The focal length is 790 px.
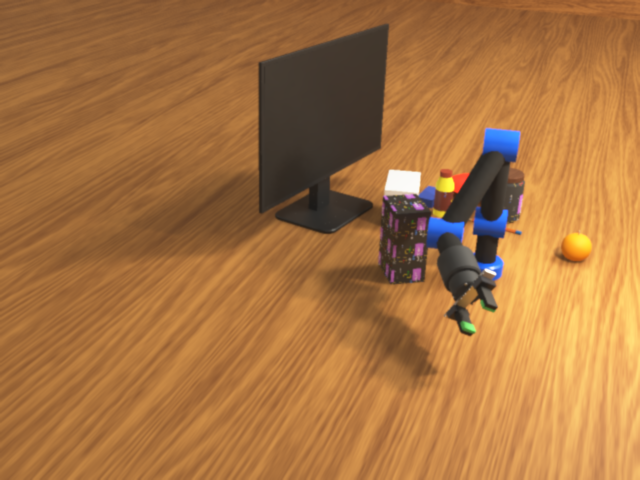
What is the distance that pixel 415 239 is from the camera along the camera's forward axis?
1.60 metres

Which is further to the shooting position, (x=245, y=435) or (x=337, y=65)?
(x=337, y=65)

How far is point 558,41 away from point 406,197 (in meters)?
2.61

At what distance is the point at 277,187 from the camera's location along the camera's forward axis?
1.74m

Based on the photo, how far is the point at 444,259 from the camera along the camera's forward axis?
4.672 ft

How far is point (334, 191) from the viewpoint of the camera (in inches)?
80.75

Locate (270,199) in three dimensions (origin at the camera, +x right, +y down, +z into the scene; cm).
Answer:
(-10.8, -8.8, 172.7)

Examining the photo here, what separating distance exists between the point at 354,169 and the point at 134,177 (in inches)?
23.76

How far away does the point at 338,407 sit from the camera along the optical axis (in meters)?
1.27

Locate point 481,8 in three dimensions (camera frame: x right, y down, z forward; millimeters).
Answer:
(951, -1364, 4670)

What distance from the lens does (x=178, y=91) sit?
2.89 metres

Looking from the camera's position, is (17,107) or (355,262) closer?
(355,262)

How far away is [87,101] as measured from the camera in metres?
2.74

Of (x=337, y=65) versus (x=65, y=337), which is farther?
(x=337, y=65)

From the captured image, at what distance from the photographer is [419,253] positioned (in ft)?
5.30

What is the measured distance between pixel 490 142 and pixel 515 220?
474mm

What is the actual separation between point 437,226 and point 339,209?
0.49m
